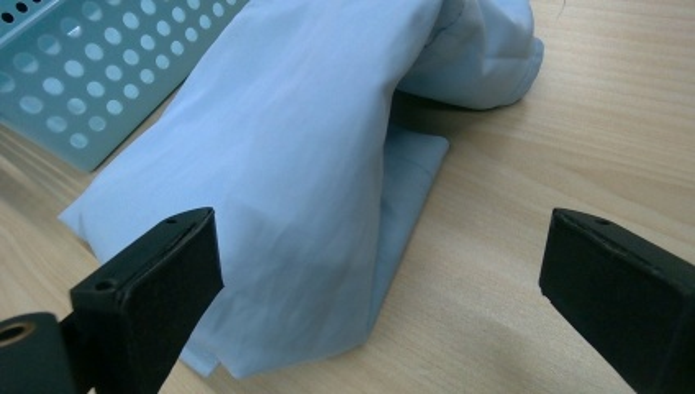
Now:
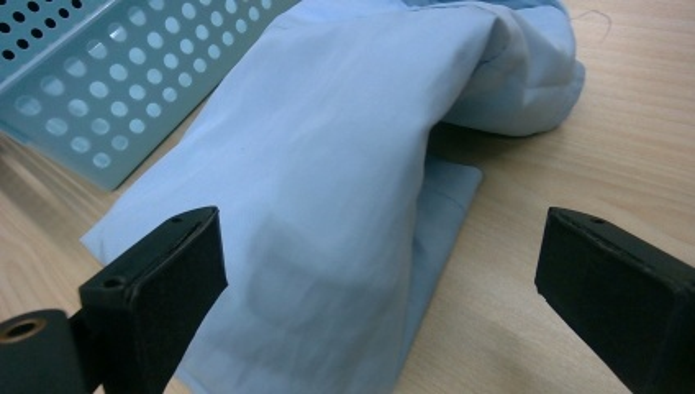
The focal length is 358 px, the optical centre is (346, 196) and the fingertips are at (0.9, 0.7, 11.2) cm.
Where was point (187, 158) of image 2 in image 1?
[163, 135]
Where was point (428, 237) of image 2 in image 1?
[397, 201]
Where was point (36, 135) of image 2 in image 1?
[9, 112]
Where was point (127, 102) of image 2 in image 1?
[103, 82]
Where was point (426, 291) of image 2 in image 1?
[397, 252]
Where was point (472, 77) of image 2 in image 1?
[431, 43]
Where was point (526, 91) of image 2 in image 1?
[485, 61]
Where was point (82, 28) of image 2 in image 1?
[55, 6]
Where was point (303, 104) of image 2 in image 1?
[275, 73]
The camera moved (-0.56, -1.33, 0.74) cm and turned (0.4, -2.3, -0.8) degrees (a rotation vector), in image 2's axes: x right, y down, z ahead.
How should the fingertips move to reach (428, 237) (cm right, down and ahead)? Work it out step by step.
In image 1: (397, 201)
Lens distortion: small
Without the rotation = (397, 201) rotated by (-0.4, 2.3, 0.8) degrees = (412, 204)
Shift in y = 204 - 237 = -33 px
Pixels from centre = 204 - 196 = 8 px
Depth = (focal length * move down - pixels from centre * move ahead) / shift = (358 * (-1.33) - 8 * 0.74) / (-33) = (-476.14 - 5.92) / (-33) = -482.06 / (-33) = 14.6 cm
Right of the camera = (x - centre x) * depth / focal length = (428 - 346) * 14.6 / 358 = 3.3 cm
Down from the camera = (y - centre y) * depth / focal length = (237 - 196) * 14.6 / 358 = 1.7 cm
From the fingertips = (right, down, depth) - fingertips = (3.3, 1.7, 14.6) - (0.9, 0.7, 11.2) = (2.4, 1.0, 3.4) cm
Between the fingers? no
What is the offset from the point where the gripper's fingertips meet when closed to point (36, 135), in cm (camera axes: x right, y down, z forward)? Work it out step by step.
In image 1: (9, 112)
Lens distortion: small
Without the rotation = (9, 112) rotated by (-0.4, 2.3, 0.8) degrees = (37, 113)
Shift in y = 113 - 135 = -22 px
Pixels from centre = 113 - 196 = -83 px
Depth = (focal length * move down - pixels from centre * move ahead) / shift = (358 * (-1.33) - (-83) * 0.74) / (-22) = (-476.14 - (-61.42)) / (-22) = -414.72 / (-22) = 18.9 cm
Right of the camera: about -16.6 cm
Down from the camera: about -3.3 cm
From the fingertips = (right, down, depth) - fingertips = (-16.6, -3.3, 18.9) - (0.9, 0.7, 11.2) = (-17.5, -4.0, 7.7) cm
Between the fingers? no
